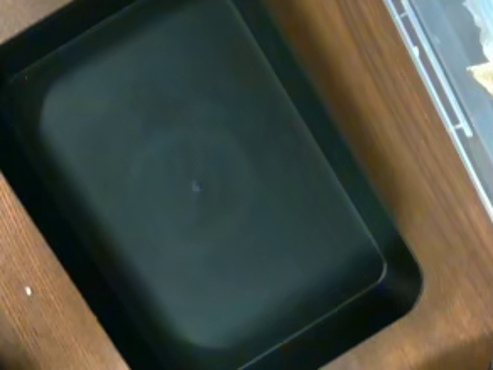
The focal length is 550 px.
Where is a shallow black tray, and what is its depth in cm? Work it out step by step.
Location: (149, 119)
Opposite edges: (65, 264), (321, 107)
Apparent size = sqrt((321 - 65)**2 + (264 - 107)**2) = 300 px
Real size ~ 19.6 cm
Depth = focal length * real size / apparent size = 550 * 19.6 / 300 = 35.9 cm
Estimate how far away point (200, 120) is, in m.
0.367
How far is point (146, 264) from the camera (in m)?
0.371
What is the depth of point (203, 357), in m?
0.378
